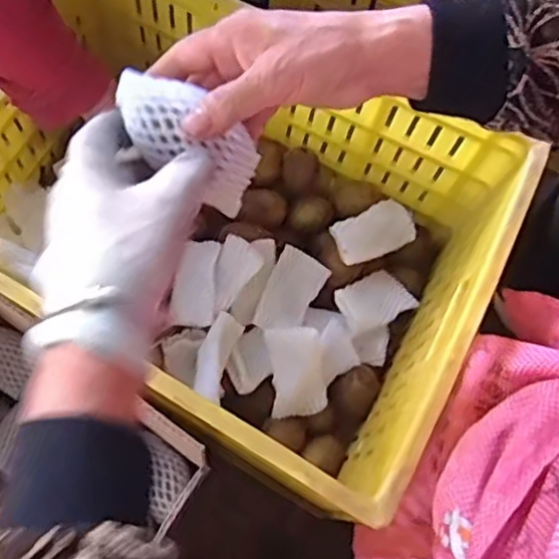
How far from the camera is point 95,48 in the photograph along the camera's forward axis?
70.1 centimetres

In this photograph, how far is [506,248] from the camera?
0.54 metres

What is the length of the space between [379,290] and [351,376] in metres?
0.09

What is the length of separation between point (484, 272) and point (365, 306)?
0.18m

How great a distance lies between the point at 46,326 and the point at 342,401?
484mm

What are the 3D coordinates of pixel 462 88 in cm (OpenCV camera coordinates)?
(9.5, -10.3, 35.7)

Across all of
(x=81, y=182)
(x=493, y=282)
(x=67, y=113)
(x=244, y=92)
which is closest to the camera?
(x=81, y=182)

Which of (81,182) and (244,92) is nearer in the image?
(81,182)

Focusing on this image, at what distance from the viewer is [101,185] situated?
29.2 centimetres

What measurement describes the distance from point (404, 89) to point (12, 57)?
1.244ft

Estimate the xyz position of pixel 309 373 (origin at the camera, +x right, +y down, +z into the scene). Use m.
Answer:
(0.026, 0.088, 0.678)

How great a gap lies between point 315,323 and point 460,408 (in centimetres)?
18.0

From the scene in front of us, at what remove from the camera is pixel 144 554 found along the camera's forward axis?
239 mm

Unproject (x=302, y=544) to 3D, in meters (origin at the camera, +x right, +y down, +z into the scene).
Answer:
(0.017, 0.258, 0.713)

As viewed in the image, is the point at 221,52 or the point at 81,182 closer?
the point at 81,182

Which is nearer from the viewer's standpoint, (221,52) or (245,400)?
(221,52)

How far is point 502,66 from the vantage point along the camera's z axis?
0.34m

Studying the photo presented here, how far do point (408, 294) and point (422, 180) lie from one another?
0.12 metres

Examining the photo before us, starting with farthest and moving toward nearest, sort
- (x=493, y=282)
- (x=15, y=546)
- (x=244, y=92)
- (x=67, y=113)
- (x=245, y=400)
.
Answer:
(x=245, y=400) > (x=67, y=113) > (x=493, y=282) > (x=244, y=92) > (x=15, y=546)

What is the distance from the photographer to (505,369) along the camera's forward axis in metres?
0.55

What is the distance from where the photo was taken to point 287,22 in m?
0.33

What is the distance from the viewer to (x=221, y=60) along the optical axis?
35.7 cm

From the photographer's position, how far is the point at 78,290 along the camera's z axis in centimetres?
27.0
